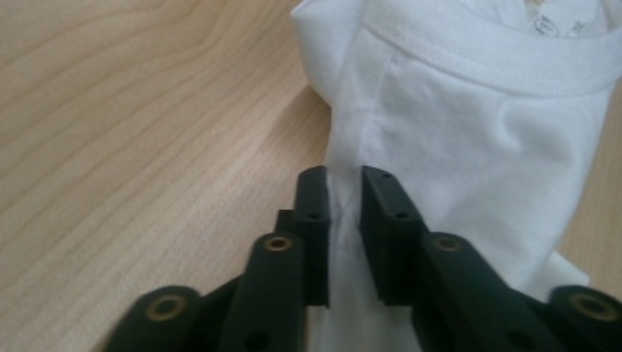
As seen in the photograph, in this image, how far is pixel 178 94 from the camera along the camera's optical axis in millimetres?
119

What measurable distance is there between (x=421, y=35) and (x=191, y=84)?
0.291 feet

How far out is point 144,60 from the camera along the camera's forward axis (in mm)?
122

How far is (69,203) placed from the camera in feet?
0.320

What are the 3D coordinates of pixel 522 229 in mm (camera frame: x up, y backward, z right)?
(-18, -104, 70)

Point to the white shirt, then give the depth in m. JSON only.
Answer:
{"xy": [476, 147], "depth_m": 0.116}

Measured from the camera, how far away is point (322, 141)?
0.385 feet

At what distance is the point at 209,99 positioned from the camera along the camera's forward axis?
12.2cm

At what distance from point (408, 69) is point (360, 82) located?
0.019 m

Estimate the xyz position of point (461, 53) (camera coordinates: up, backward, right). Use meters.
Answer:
(0.047, -0.121, 0.057)

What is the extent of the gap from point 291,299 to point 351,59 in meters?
0.090

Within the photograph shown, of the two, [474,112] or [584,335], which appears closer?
[584,335]

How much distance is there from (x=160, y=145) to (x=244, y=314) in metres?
0.080

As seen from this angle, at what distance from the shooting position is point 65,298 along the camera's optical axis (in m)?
0.088

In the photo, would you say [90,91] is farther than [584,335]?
Yes

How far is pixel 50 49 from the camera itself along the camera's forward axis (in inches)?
4.52

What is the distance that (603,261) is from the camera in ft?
0.440

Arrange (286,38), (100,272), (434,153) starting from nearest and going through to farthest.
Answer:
1. (100,272)
2. (434,153)
3. (286,38)
